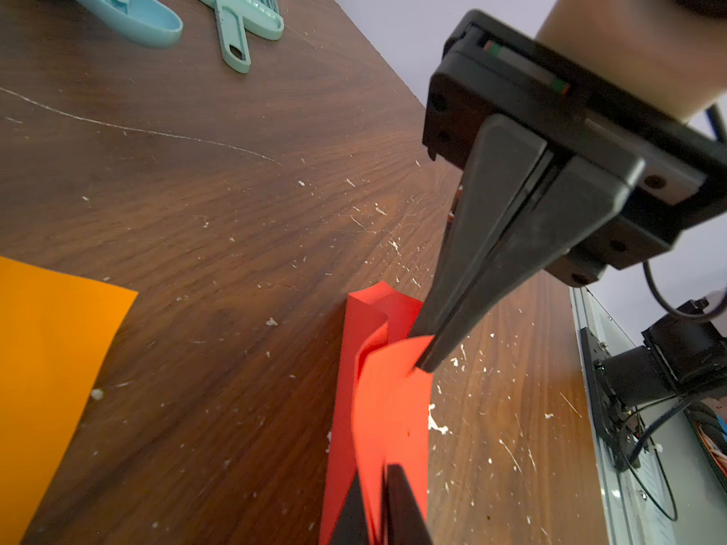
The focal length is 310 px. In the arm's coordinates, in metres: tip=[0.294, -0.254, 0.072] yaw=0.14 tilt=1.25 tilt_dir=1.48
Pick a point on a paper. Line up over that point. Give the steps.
Paper: at (28, 322)
Spot straight below the gripper: (301, 499)
Gap right in the picture ~ -0.112 m
Gap up in the picture ~ 0.040 m
Picture right, in the arm's axes = (cos(yaw), sin(yaw)) = (cos(0.14), sin(0.14)) = (0.990, 0.140)
Picture up, in the arm's axes = (-sin(yaw), cos(yaw)) = (-0.140, 0.990)
Move = gap right * picture right + gap up * picture up = -0.112 * (0.990, 0.140) + 0.040 * (-0.140, 0.990) = (-0.116, 0.024) m
New position = tip + move = (0.294, -0.254) + (-0.116, 0.024) = (0.178, -0.230) m
Length of the move = sqrt((-0.116)**2 + 0.024**2) = 0.118 m
Lined up already (within 0.02 m)? 0.118 >= 0.02, so no
